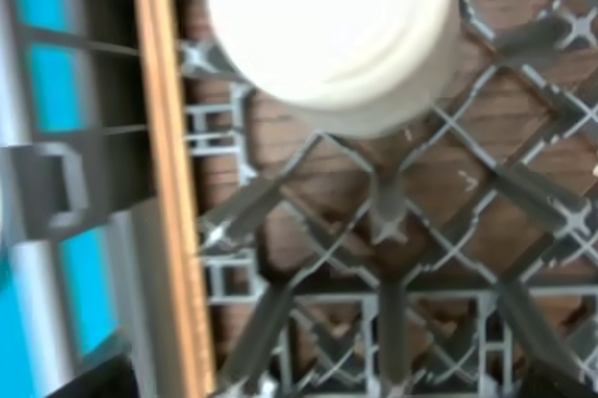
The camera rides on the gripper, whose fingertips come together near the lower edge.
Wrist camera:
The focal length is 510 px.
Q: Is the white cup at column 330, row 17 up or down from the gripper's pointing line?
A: up
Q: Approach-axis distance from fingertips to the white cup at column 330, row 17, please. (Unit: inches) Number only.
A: 2.1
